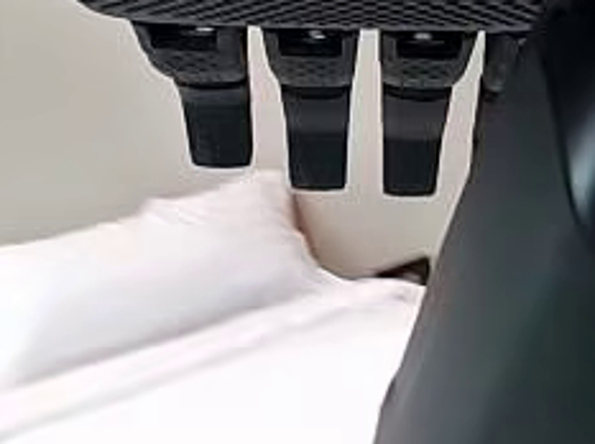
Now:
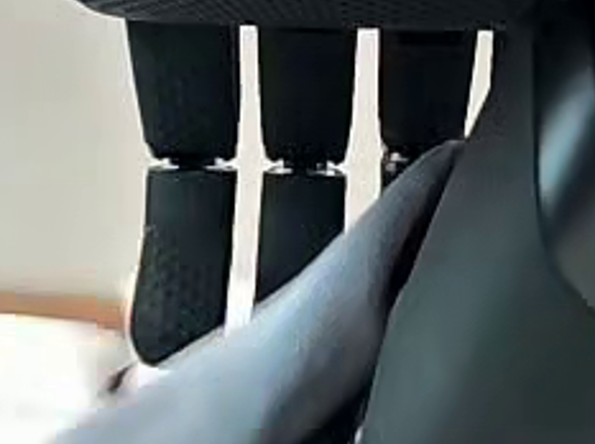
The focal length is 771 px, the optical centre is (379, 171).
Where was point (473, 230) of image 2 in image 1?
on the gripper
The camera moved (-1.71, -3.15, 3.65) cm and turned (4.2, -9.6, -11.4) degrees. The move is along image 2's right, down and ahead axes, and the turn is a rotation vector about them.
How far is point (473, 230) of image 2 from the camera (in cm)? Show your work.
Same point in image 1: it moves with the camera, so can't triangulate
Depth by eye ≈ 7.2 cm
